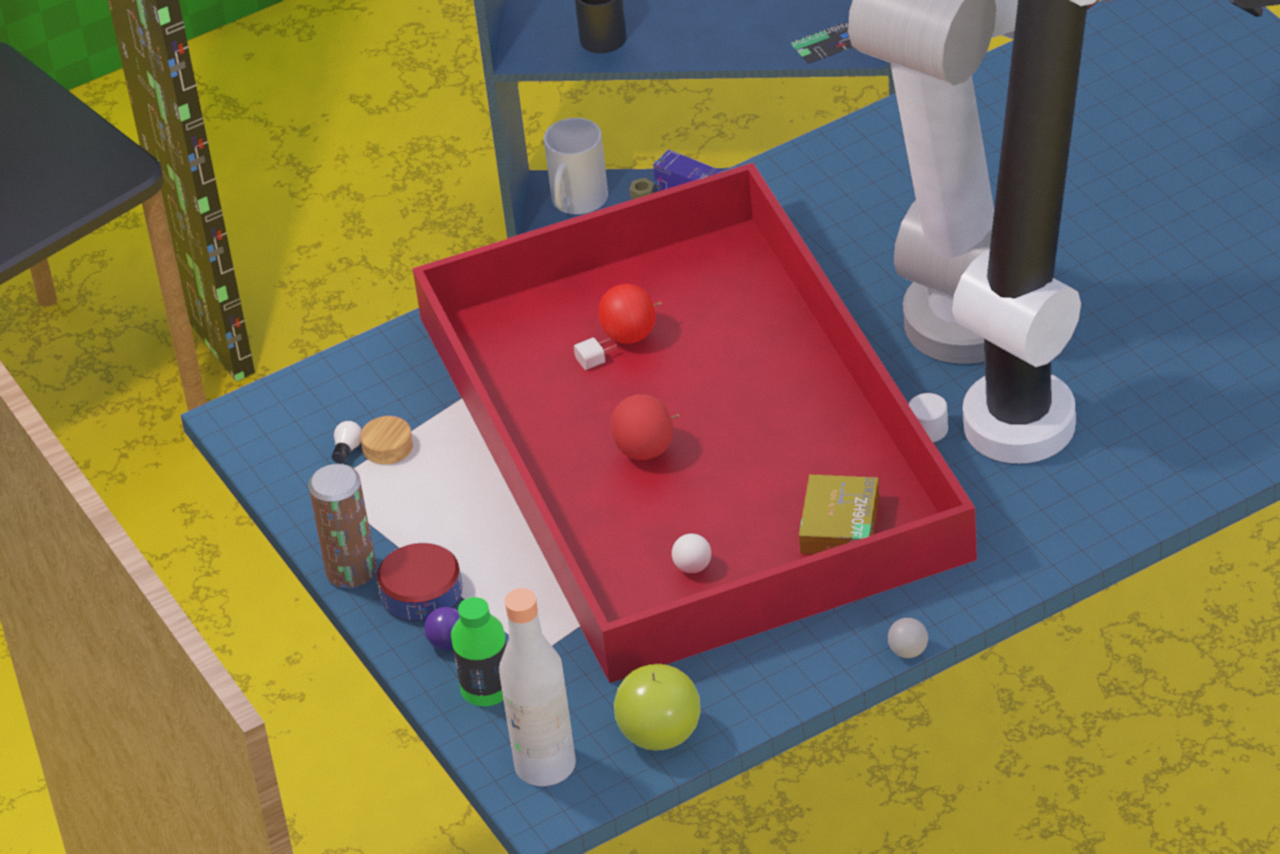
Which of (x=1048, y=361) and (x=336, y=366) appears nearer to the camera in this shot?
(x=1048, y=361)

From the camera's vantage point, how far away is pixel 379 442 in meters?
4.240

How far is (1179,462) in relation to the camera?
4151mm

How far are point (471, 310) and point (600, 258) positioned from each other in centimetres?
15.6

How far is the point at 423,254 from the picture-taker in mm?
5725

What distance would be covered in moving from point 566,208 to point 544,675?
1983mm

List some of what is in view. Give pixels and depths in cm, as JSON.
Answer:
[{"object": "can", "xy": [342, 525], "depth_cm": 405.3}]

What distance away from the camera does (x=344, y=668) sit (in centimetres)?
514.9

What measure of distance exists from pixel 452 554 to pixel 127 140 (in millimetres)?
1334

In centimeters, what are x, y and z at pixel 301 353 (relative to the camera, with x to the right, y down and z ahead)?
(-47.2, -10.3, 559.4)

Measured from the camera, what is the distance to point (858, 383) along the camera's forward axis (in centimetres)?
426.7

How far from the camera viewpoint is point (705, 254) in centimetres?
444.6

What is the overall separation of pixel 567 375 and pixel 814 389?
26.9 cm

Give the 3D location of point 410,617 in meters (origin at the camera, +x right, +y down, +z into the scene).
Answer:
(-0.233, 0.193, 4.070)

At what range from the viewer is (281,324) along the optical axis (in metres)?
5.642

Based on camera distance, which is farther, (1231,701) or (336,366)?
(1231,701)

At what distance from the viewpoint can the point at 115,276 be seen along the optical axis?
5747 millimetres

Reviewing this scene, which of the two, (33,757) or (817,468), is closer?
(817,468)
